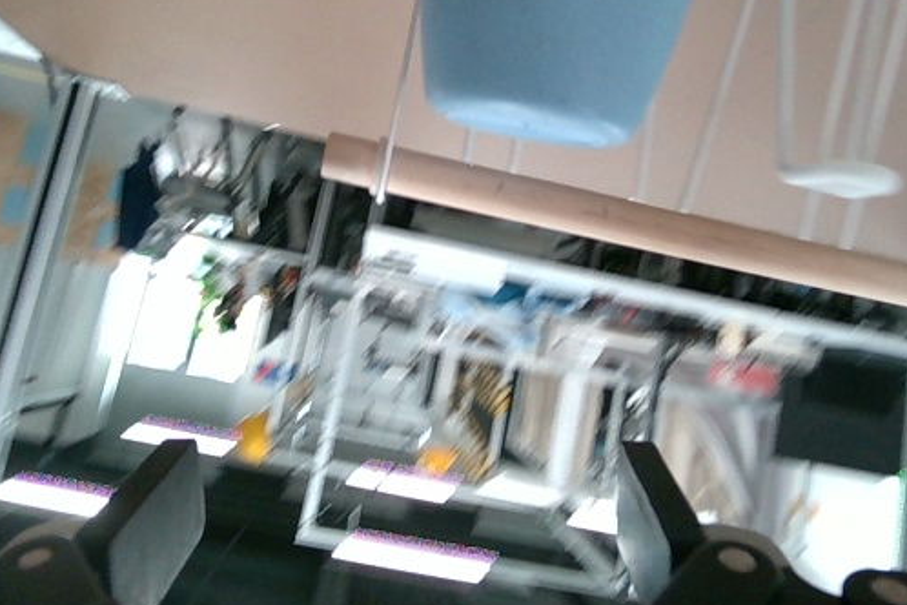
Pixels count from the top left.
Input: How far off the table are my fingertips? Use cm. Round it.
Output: 25 cm
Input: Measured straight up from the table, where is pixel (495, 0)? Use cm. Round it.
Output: 14 cm
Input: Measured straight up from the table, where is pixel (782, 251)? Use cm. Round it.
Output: 17 cm
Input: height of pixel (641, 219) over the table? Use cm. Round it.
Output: 17 cm
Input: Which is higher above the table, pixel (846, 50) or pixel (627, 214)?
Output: Pixel (627, 214)
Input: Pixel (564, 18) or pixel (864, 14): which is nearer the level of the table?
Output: Pixel (864, 14)
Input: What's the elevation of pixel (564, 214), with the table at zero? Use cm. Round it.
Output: 18 cm
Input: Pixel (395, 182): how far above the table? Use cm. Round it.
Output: 18 cm
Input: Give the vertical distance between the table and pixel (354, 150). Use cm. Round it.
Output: 17 cm
